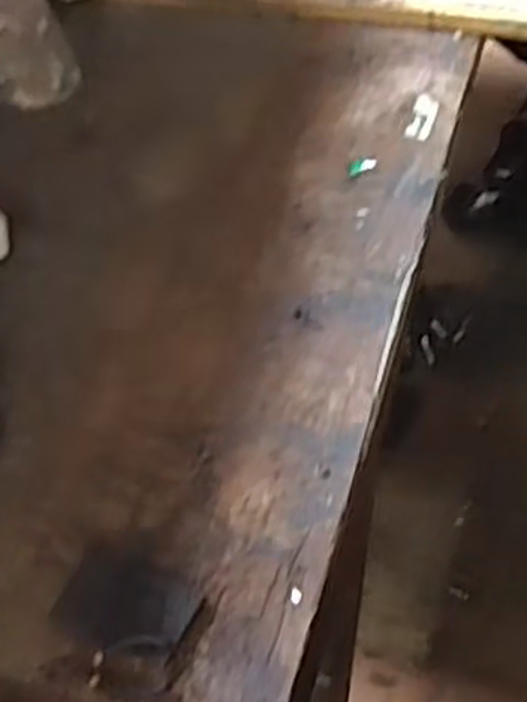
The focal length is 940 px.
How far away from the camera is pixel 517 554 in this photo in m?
1.501

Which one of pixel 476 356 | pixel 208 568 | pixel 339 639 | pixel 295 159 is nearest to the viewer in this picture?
pixel 208 568

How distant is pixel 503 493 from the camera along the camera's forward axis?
5.026 ft

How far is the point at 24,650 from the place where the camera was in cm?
78.6

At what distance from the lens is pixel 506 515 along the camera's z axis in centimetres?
152.0

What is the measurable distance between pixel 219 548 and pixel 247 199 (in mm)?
399

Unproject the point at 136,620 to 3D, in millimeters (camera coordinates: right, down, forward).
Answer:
(-104, 224, 777)

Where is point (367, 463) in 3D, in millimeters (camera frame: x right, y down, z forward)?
(101, 110, 906)

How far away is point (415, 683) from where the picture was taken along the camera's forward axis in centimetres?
150.6

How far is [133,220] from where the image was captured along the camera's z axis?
3.436 ft

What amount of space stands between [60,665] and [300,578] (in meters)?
0.207

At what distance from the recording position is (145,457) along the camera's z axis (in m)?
0.869

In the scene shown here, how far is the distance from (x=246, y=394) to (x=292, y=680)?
279 millimetres

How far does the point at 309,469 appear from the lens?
32.72 inches

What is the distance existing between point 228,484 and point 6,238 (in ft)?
1.219

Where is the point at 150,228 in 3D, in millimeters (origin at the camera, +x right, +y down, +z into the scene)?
(-116, -125, 1037)

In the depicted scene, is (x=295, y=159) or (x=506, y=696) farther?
(x=506, y=696)

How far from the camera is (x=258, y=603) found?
771 mm

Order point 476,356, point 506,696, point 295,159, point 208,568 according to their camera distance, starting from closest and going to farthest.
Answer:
point 208,568
point 295,159
point 506,696
point 476,356

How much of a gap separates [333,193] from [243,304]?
0.519 feet

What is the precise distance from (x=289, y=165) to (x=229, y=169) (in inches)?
2.60

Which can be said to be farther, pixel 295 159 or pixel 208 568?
pixel 295 159

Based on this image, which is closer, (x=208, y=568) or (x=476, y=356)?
(x=208, y=568)
